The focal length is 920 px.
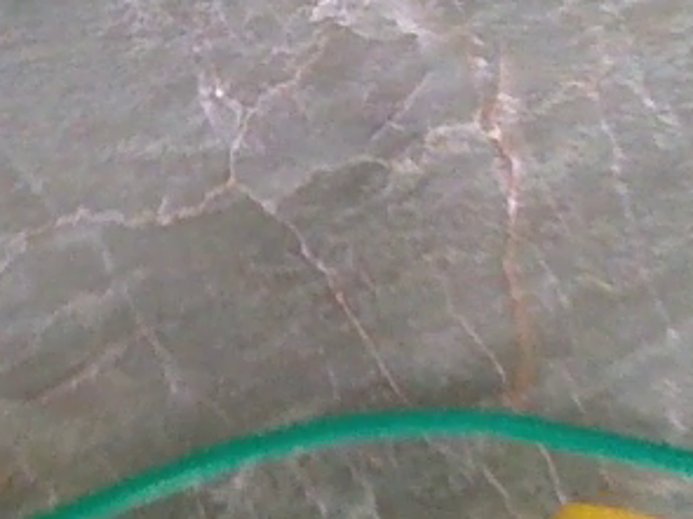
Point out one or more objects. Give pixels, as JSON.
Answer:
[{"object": "green wire", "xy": [391, 428]}]

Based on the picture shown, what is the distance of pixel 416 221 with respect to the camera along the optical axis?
0.114 metres

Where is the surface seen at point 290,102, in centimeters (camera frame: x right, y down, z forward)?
(-0.7, -1.9, 11.2)

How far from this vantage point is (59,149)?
4.39 inches

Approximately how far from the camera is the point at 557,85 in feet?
0.373

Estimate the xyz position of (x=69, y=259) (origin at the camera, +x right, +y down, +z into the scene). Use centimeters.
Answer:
(-3.5, 0.0, 11.2)

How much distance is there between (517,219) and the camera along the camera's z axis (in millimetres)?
115

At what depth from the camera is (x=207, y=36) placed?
0.365ft

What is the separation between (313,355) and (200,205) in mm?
23

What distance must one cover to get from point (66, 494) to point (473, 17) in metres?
0.078

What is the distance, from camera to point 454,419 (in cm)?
11.6

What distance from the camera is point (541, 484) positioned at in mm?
117

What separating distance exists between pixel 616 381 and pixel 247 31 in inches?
2.42

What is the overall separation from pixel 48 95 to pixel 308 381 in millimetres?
48

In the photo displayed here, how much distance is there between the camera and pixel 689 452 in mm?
118
